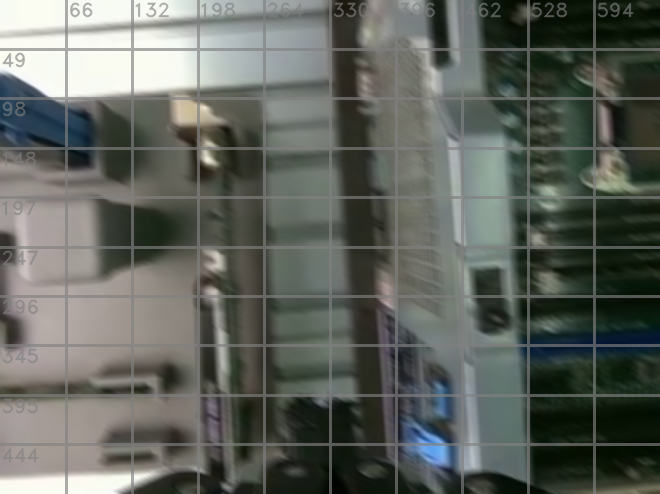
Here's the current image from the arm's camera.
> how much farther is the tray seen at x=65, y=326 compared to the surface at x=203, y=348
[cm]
6.4 centimeters
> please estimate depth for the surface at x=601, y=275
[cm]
34.9 centimeters
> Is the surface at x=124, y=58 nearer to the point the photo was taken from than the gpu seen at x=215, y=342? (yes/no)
no
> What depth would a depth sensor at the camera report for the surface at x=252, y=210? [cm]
34.8 centimeters
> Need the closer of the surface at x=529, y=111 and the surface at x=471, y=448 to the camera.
the surface at x=471, y=448
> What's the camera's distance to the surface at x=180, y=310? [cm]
34.6 centimeters
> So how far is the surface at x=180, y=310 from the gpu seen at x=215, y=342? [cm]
7.9 centimeters
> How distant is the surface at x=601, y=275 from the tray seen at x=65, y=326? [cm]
29.3 centimeters
